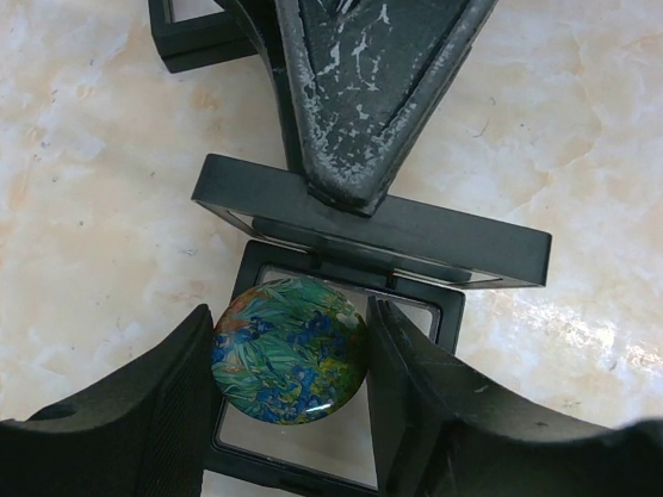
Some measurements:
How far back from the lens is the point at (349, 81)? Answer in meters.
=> About 0.095m.
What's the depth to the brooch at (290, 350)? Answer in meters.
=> About 0.128m.
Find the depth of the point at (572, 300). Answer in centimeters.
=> Close to 18.8cm.
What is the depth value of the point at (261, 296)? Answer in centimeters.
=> Around 13.9cm.
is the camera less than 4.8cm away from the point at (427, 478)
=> nope
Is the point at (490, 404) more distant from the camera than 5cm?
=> yep
